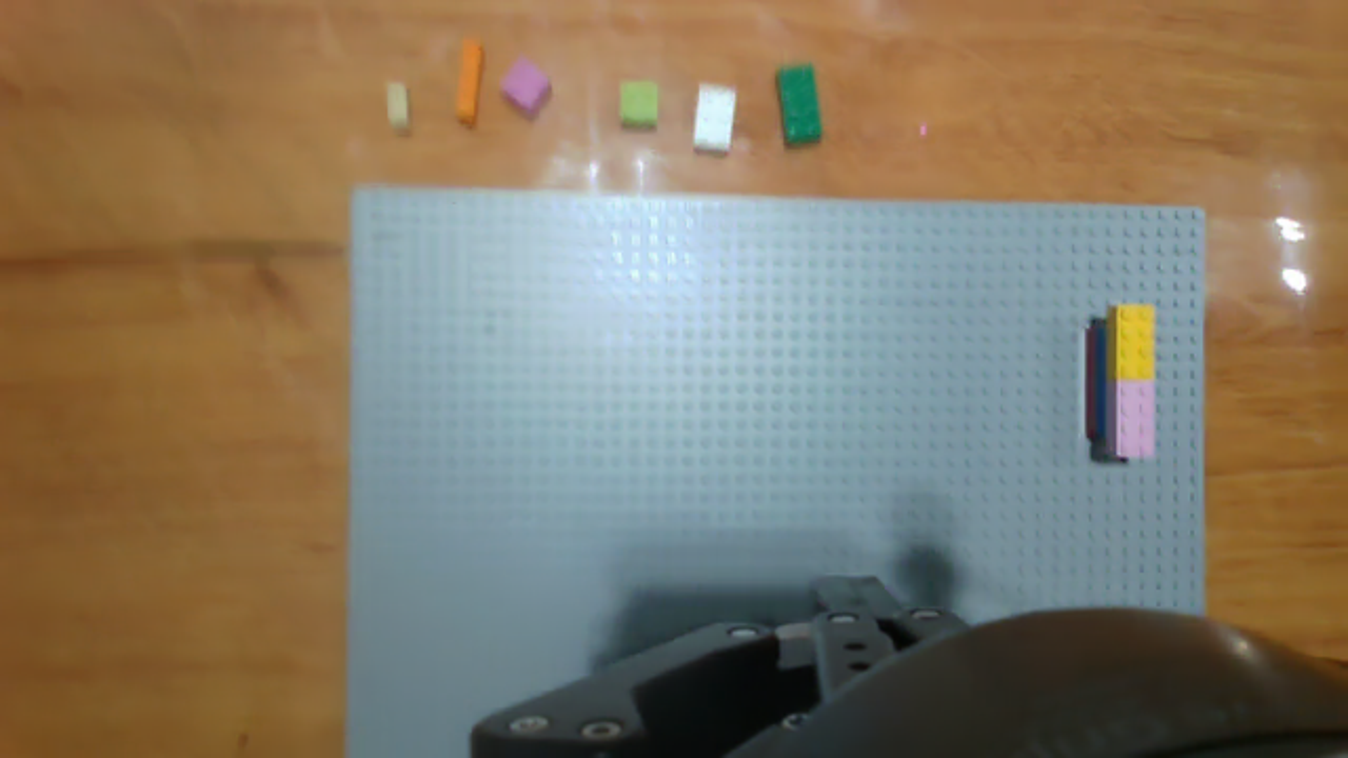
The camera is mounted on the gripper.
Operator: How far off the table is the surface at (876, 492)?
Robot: It's 0.0 cm up.
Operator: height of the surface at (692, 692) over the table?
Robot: It's 29.9 cm up.
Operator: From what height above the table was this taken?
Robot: The camera is at 42.3 cm.
